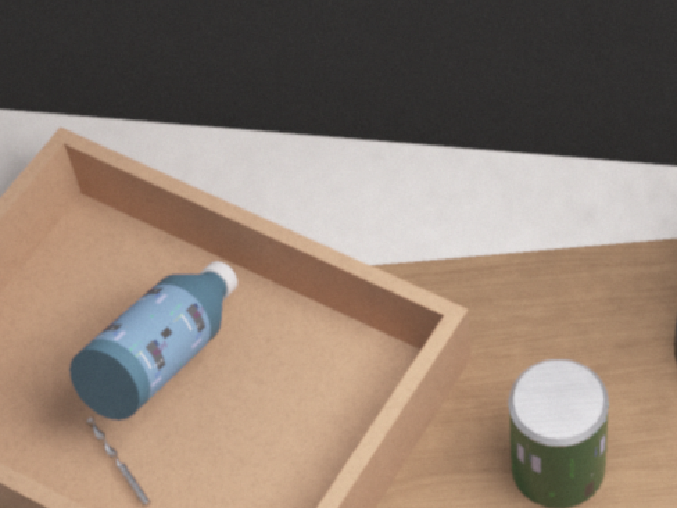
**Question:** Give me the depth of point column 353, row 399.
A) 21.2 feet
B) 10.2 feet
C) 4.9 feet
D) 44.0 feet
**Answer:** C)

**Question:** Give me the depth of the bottle @ column 151, row 342.
A) 4.7 feet
B) 1.9 feet
C) 2.9 feet
D) 1.2 feet
**Answer:** A)

**Question:** Give me the depth of point column 52, row 400.
A) 16.3 feet
B) 9.0 feet
C) 5.0 feet
**Answer:** C)

**Question:** Give me the depth of the can @ column 558, row 433.
A) 20.8 feet
B) 4.4 feet
C) 7.4 feet
D) 12.4 feet
**Answer:** B)

**Question:** Give me the depth of point column 131, row 340.
A) 7.6 feet
B) 4.7 feet
**Answer:** B)

